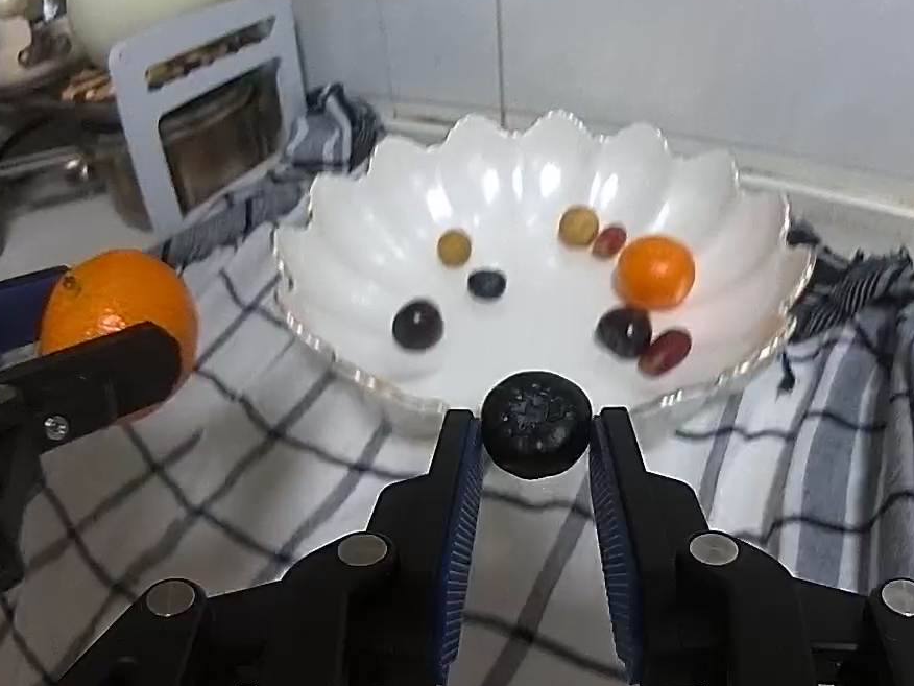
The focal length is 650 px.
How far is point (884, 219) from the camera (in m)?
0.408
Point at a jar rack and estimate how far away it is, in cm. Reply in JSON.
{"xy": [214, 121], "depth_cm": 46.2}
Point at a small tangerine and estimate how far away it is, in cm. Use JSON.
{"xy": [654, 273], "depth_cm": 36.1}
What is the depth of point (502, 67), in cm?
48.7
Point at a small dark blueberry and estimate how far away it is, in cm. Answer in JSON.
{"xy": [534, 424], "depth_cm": 12.3}
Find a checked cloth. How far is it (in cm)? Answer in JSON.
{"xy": [277, 476], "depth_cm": 28.1}
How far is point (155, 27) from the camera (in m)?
0.374
